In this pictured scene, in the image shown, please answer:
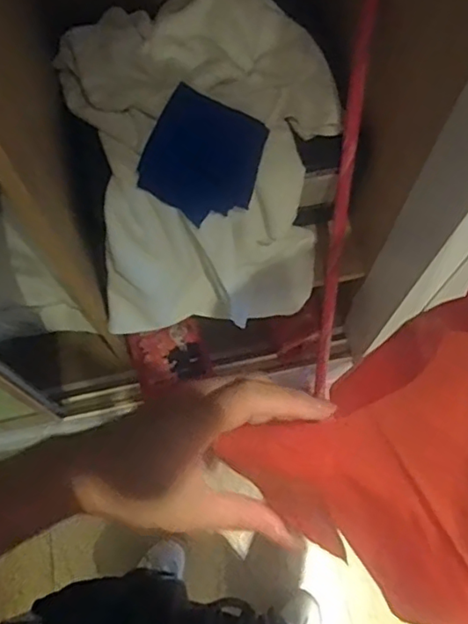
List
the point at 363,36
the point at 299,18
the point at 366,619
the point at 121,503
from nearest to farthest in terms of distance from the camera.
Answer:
the point at 121,503, the point at 363,36, the point at 299,18, the point at 366,619

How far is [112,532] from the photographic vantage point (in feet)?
4.073

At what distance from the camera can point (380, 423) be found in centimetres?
26.4

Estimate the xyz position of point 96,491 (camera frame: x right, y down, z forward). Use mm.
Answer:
(-70, 91, 308)

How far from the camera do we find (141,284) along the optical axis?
0.920m

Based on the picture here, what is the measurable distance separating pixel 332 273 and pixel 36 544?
81.3cm

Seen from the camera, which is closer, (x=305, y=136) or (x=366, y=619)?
(x=305, y=136)

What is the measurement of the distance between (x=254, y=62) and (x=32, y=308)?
0.597 meters

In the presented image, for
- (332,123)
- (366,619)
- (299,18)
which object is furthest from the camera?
(366,619)

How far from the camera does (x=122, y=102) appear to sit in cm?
82.1

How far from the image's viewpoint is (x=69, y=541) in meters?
1.227

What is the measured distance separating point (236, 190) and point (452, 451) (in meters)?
0.609

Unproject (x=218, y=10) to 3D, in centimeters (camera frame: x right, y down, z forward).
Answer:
(-2.2, -43.3, 81.2)

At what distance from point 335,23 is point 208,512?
866 millimetres

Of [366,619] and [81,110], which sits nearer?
[81,110]

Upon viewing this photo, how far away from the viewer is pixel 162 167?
2.539ft

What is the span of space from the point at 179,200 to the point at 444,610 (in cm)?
61.1

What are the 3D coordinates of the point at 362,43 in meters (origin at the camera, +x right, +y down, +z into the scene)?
(0.168, -0.350, 0.729)

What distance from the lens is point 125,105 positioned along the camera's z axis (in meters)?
0.822

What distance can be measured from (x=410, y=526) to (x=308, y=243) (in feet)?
2.413

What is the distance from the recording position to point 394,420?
257 mm

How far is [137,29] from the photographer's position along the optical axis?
816 mm

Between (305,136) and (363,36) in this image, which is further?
(305,136)
